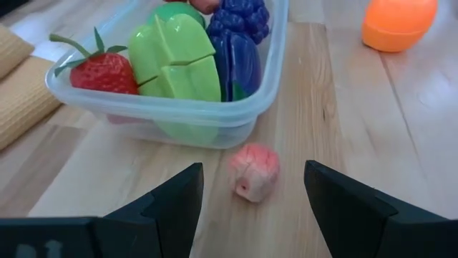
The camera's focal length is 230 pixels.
Operator: Trimming the picture strip by strip from its top, does the small pink fruit at [255, 163] survive longer than the tupperware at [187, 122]?
Robot: yes
Operator: Sorting by position in the frame with the lowest in the image listed first, which of the tupperware or the strawberry at [102, 72] comes first?
Robot: the tupperware
Operator: With y measured upward from the image's bottom edge, is the y of the small pink fruit at [255, 163] greater than the y of the strawberry at [102, 72]?
Robot: no
Operator: To decrease the gap between the strawberry at [102, 72] and the tupperware by moving only the strawberry at [102, 72], do I sweep it right or left in the image?
Robot: right
Operator: If I'm looking into the lens and want the strawberry at [102, 72] moved next to the tupperware, do I move it to my right or left?
Robot: left
